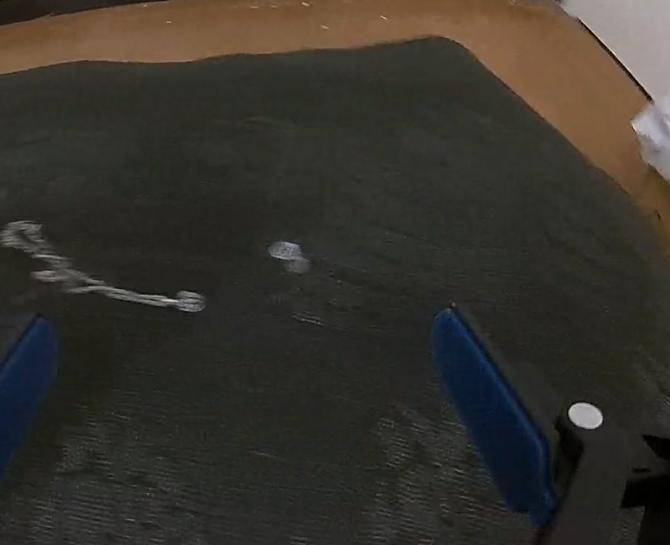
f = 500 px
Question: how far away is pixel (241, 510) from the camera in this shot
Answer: That's 22.0 cm.

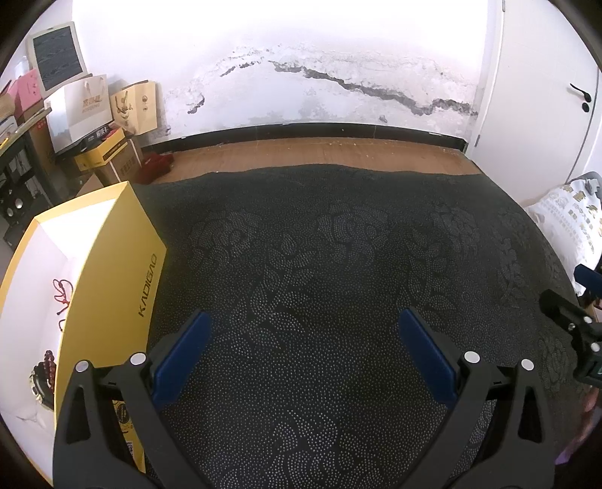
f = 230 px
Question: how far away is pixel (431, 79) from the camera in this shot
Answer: That's 107.8 cm.

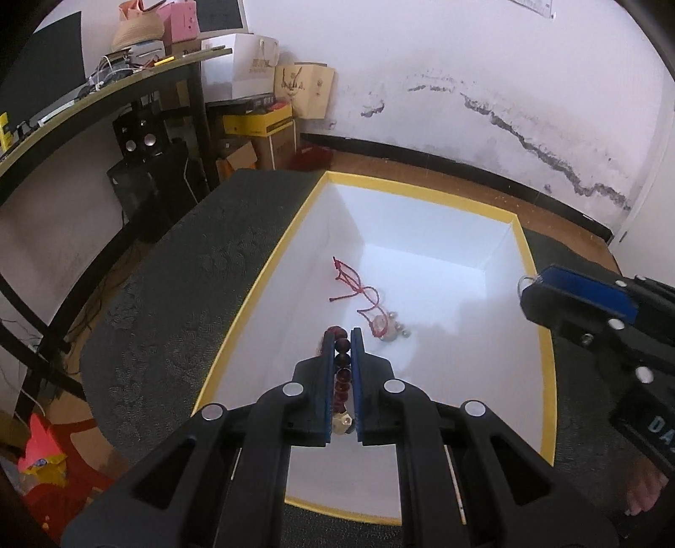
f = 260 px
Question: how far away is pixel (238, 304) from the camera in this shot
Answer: That's 30.0 cm.

